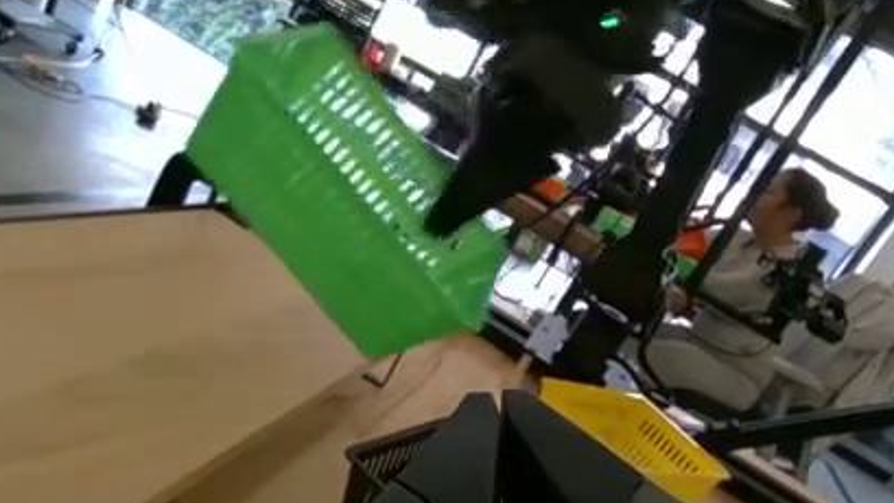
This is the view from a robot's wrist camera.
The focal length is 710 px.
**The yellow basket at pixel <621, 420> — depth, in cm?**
Approximately 66.0 cm

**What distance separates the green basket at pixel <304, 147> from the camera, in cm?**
Approximately 33.1 cm

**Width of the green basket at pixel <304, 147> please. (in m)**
Approximately 0.097 m

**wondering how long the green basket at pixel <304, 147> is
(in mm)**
Approximately 164 mm

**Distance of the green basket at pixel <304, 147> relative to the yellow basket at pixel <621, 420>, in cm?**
Approximately 44.5 cm

